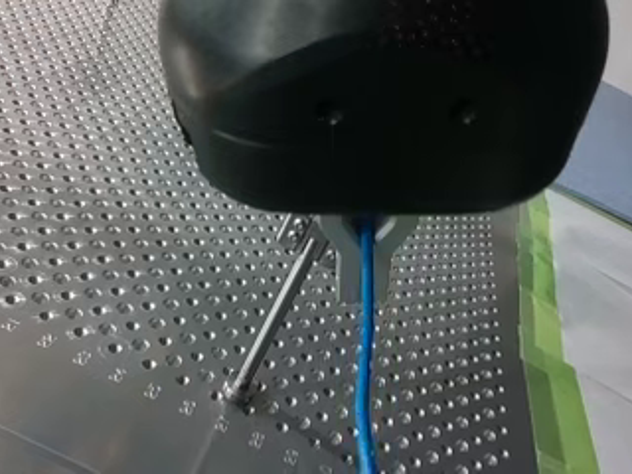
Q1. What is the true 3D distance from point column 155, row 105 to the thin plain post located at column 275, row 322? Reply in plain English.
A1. A straight line from point column 155, row 105 to the thin plain post located at column 275, row 322 would be 334 millimeters long.

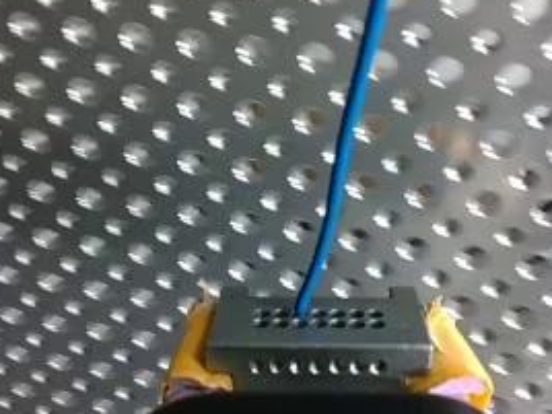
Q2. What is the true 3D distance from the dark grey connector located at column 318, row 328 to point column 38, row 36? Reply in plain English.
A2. A straight line from the dark grey connector located at column 318, row 328 to point column 38, row 36 would be 155 millimeters long.

